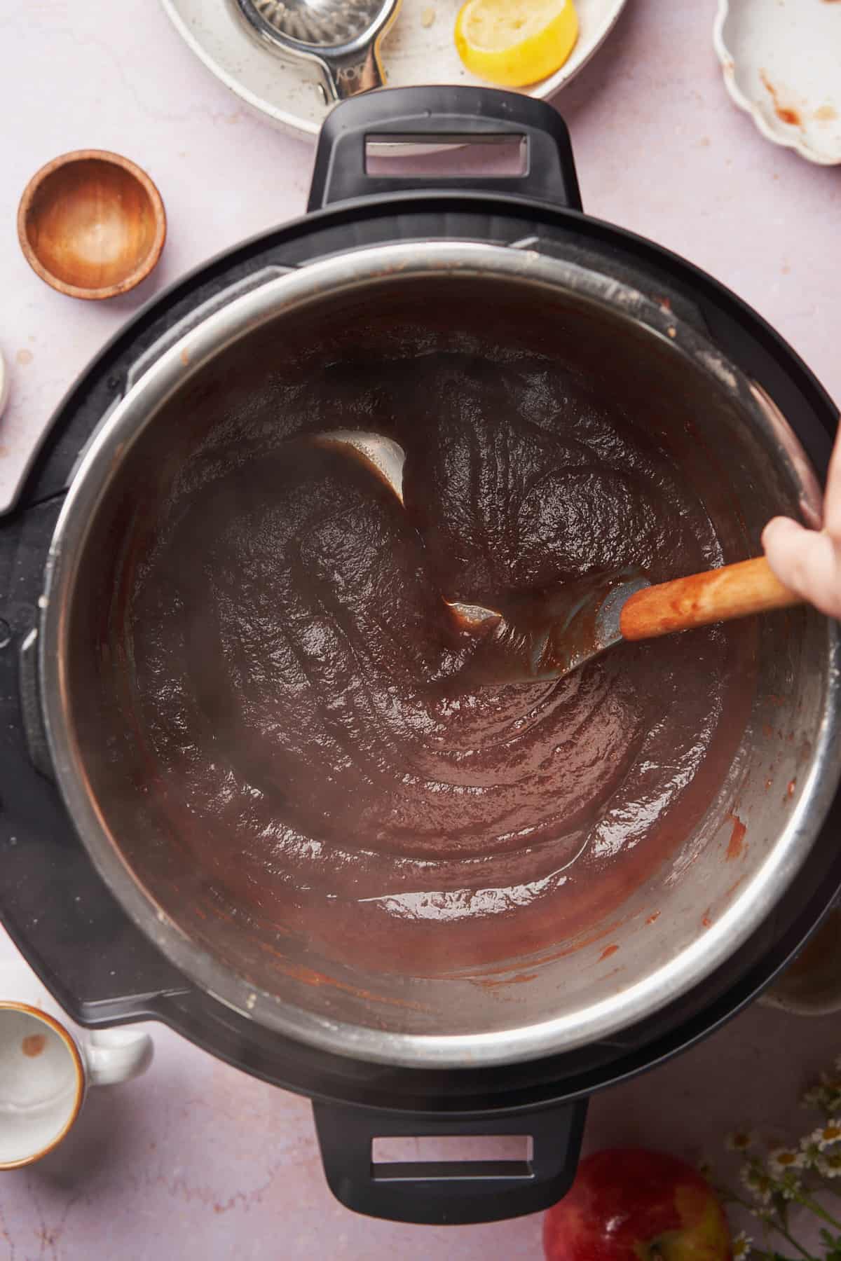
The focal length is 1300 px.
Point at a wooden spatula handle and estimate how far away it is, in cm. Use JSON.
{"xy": [703, 599], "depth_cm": 36.0}
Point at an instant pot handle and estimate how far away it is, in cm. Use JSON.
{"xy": [449, 1175], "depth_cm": 39.5}
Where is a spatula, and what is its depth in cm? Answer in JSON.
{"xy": [584, 600], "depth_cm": 43.3}
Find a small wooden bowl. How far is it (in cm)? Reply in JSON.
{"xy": [91, 223], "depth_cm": 46.8}
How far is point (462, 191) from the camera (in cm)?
36.0
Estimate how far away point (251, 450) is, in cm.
41.9
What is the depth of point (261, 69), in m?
0.467
